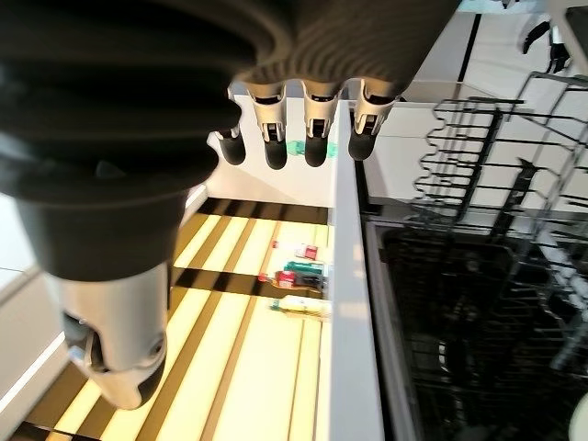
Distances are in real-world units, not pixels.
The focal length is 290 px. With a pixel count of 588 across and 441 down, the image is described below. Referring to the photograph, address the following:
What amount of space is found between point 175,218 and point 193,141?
0.062 ft

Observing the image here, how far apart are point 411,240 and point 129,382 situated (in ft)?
1.63

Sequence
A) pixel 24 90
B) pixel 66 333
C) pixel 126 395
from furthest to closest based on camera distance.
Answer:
1. pixel 126 395
2. pixel 66 333
3. pixel 24 90

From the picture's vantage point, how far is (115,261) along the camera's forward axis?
66mm

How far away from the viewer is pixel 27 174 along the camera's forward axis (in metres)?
0.05

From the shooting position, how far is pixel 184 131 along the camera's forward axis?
6.1 centimetres

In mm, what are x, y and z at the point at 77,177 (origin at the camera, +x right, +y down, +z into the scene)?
(-37, -10, 53)

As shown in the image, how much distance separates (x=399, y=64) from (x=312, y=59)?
0.082 feet

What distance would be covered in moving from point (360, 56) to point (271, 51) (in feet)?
0.08

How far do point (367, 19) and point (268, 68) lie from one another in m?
0.03

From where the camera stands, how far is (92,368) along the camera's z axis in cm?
7.8

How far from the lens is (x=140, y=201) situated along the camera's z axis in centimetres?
6.0

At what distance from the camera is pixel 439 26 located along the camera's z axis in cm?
7.0

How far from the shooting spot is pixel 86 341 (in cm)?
7.4

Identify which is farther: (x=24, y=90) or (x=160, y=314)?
(x=160, y=314)

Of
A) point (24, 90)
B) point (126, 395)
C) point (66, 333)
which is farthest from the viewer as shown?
point (126, 395)

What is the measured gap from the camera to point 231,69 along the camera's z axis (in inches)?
2.46

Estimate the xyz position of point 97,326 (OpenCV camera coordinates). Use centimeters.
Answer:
(-4.6, 2.3, 7.3)

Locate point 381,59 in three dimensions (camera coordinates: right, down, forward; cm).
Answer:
(2.7, -4.7, 7.8)

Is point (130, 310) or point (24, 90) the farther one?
point (130, 310)

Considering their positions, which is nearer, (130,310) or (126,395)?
(130,310)

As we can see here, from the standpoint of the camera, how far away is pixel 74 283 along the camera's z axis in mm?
66

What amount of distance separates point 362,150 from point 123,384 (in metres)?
0.15
